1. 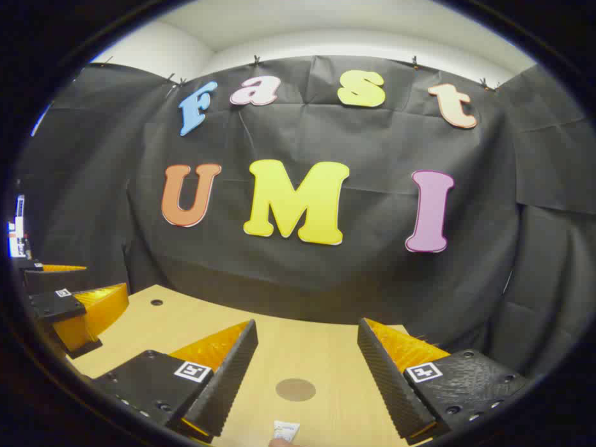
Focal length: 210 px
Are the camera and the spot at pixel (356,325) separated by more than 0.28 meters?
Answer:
yes
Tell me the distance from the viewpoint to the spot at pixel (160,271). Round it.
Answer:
0.82 meters
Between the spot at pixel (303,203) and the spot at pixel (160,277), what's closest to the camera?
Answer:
the spot at pixel (303,203)
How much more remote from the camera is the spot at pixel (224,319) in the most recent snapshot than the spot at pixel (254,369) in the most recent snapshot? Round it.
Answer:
0.25 meters
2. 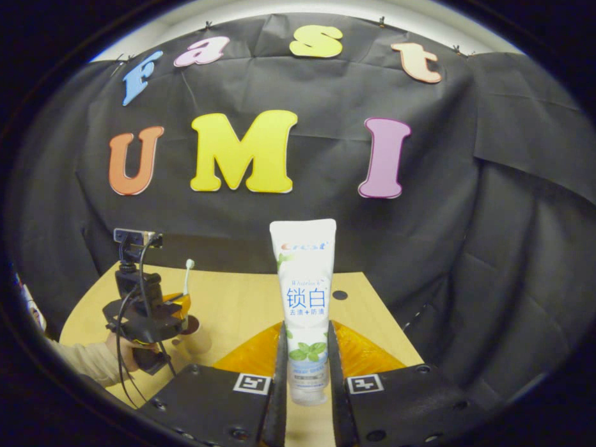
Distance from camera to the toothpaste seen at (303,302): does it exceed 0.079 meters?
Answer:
yes
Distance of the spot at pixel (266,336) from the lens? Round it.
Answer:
0.11 meters
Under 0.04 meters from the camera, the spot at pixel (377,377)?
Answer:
no
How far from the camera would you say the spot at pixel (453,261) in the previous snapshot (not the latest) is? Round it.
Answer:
0.57 meters
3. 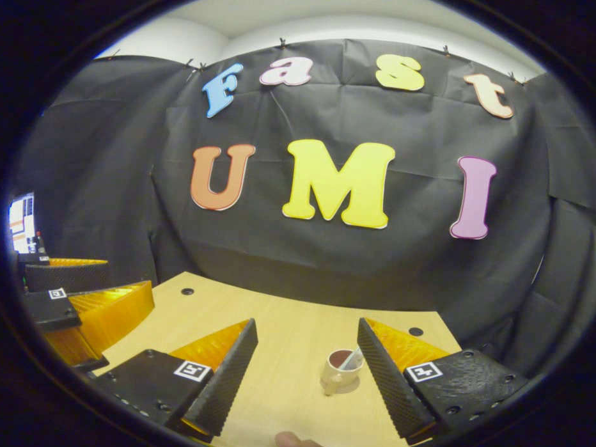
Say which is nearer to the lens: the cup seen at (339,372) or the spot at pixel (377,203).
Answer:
the cup seen at (339,372)
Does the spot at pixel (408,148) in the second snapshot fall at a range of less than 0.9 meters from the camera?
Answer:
yes
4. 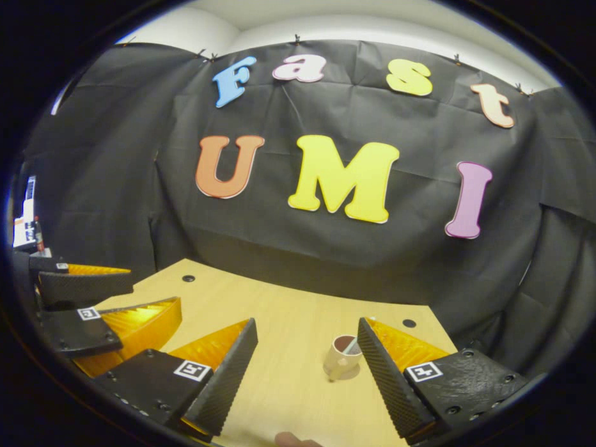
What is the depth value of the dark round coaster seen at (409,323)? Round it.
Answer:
0.56 meters
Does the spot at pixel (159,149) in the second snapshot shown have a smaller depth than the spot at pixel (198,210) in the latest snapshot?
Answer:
yes
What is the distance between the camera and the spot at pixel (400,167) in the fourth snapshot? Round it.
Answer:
0.62 meters
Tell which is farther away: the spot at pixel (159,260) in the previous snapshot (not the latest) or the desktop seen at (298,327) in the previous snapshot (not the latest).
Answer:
the spot at pixel (159,260) in the previous snapshot (not the latest)
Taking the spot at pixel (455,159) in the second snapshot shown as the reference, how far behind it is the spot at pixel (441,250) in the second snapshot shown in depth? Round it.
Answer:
0.11 meters
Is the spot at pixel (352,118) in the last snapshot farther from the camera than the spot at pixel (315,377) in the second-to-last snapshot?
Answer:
yes
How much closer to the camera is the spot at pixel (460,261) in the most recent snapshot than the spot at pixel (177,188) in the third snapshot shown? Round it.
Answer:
0.28 meters
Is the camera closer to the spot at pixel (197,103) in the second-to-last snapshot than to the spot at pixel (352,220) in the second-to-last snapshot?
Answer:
no
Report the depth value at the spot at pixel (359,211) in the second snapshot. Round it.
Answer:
0.67 meters
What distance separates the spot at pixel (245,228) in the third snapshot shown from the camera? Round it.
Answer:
0.77 meters
